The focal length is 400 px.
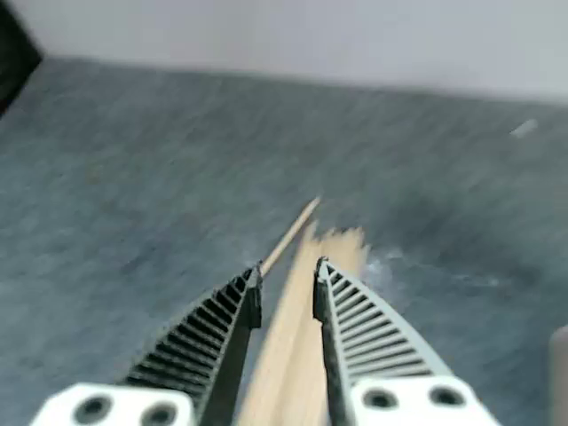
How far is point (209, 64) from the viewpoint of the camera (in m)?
0.461

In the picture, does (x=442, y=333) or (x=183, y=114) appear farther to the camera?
(x=183, y=114)

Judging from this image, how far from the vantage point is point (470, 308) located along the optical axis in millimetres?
300

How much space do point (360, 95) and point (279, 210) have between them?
176 millimetres

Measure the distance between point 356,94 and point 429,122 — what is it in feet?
0.283

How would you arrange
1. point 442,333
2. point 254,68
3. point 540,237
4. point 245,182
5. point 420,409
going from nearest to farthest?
1. point 420,409
2. point 442,333
3. point 540,237
4. point 245,182
5. point 254,68

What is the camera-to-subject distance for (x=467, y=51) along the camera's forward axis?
37.7 cm

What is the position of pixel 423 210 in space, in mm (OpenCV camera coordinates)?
(123, -2, 354)

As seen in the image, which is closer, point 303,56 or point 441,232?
point 441,232

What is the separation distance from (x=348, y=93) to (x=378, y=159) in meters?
0.101

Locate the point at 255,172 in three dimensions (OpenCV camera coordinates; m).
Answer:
(-0.028, -0.040, 0.395)

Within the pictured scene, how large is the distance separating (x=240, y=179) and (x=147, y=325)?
156 mm

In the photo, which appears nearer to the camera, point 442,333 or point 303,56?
point 442,333

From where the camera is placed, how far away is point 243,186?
0.386 meters

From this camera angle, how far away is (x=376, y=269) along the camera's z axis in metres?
0.325

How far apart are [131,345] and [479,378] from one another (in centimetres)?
25.2

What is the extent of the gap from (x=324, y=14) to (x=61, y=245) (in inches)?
12.68

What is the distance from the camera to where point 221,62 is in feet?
1.488

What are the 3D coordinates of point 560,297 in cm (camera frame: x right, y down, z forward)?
(20.6, 6.3, 29.9)

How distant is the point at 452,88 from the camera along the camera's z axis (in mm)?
413

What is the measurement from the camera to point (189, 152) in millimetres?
419

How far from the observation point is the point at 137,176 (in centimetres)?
40.5

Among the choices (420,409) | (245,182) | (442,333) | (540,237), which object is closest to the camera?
(420,409)
